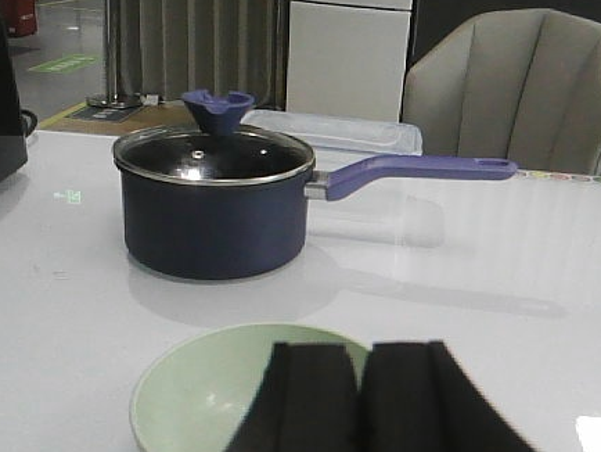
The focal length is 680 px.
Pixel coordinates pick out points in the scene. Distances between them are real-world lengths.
measured distance pixel (464, 71) to pixel (342, 255):
41 in
pixel (153, 140) camera distance:
25 in
pixel (579, 27) depth estimate:
57 in
